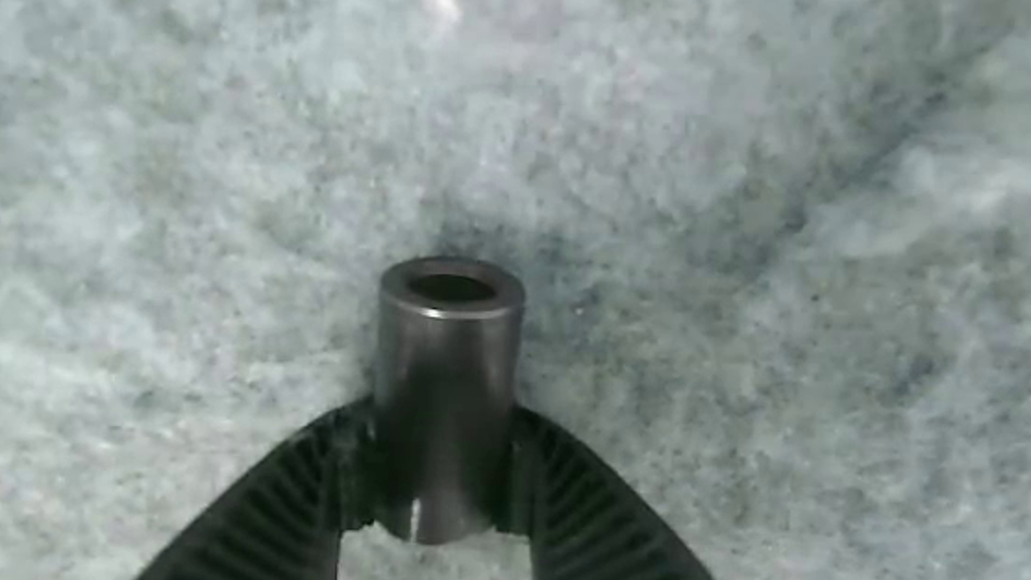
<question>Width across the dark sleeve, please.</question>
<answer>About 1.8 cm.</answer>
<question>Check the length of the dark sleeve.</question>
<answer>About 3.8 cm.</answer>
